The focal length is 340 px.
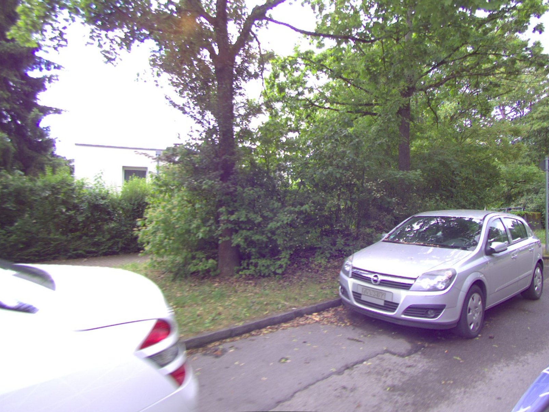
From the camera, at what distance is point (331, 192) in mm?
7359

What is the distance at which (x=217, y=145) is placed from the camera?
5.82m

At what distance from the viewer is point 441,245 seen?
442 cm

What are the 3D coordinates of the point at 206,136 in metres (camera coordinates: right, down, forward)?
(-1.23, -1.22, 6.21)

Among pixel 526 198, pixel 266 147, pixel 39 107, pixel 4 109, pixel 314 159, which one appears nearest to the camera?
pixel 266 147

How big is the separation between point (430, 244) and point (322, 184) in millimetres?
3736

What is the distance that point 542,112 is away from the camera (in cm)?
2228

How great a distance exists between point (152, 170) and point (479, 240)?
6003 mm

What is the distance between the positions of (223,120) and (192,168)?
3.68 feet

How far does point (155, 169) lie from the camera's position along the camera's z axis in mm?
7166

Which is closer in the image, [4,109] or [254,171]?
[254,171]

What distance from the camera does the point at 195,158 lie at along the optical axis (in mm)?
6758

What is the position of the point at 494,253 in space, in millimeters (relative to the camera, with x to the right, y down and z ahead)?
(2849, 587, 4363)

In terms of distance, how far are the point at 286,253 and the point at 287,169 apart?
207 centimetres

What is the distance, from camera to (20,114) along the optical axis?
10182 millimetres

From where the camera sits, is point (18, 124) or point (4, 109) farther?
point (18, 124)

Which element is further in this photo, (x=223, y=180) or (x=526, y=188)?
(x=526, y=188)

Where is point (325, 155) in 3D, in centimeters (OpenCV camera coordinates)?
(112, -106, 738)

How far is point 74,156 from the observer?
1607cm

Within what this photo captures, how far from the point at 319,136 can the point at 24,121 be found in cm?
878

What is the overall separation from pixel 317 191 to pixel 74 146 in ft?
43.9

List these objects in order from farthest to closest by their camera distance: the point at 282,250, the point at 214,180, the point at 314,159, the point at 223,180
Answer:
1. the point at 314,159
2. the point at 282,250
3. the point at 223,180
4. the point at 214,180

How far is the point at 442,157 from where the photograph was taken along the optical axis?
962 cm
